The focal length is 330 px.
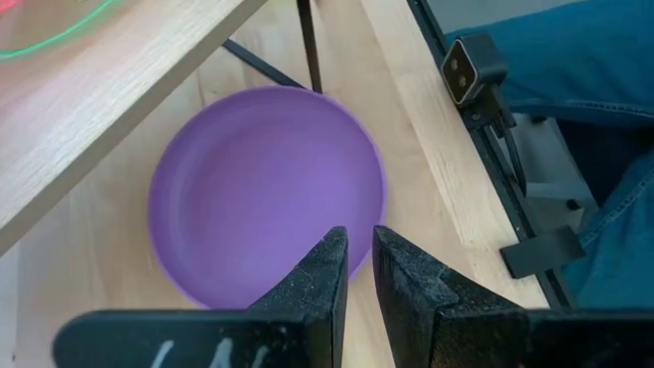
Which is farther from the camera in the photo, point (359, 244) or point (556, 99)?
point (556, 99)

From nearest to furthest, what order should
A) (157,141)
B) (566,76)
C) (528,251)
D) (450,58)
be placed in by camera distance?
(528,251), (450,58), (157,141), (566,76)

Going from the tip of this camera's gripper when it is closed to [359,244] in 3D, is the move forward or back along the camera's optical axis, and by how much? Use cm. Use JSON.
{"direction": "forward", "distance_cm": 14.6}

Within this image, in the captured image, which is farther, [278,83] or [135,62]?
[278,83]

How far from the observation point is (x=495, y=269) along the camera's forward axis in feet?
0.840

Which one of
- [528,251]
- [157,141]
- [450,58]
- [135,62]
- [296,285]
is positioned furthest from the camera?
[157,141]

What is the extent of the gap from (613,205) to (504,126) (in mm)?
344

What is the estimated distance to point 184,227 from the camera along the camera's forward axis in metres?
0.275

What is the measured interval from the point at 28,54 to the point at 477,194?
0.309 metres

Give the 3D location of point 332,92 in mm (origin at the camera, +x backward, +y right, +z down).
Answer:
(-317, 3, -91)

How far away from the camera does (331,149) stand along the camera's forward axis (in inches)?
11.38

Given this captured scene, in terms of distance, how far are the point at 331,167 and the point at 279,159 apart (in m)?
0.047

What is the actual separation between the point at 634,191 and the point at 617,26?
23.1 centimetres

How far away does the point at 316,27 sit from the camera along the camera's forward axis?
34.4cm

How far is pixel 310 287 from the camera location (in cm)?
6.5

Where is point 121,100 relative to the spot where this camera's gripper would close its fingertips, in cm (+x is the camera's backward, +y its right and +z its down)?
(-4.9, -11.1, -6.1)

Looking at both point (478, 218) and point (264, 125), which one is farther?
point (264, 125)

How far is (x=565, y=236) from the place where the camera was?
0.831ft

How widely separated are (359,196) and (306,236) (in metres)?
0.055

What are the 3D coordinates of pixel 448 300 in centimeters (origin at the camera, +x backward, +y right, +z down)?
(-6.0, 2.2, 2.1)

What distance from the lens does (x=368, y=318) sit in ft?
0.828

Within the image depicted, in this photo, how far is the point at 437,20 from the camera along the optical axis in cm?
34.5

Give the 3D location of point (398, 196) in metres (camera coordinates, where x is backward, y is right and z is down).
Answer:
(-0.280, 0.058, 0.008)

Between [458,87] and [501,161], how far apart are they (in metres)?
0.073

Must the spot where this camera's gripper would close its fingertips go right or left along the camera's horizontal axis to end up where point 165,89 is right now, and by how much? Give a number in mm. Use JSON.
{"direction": "left", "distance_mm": 94}

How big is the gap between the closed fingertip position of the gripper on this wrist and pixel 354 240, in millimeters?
153

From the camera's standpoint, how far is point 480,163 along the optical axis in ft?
0.931
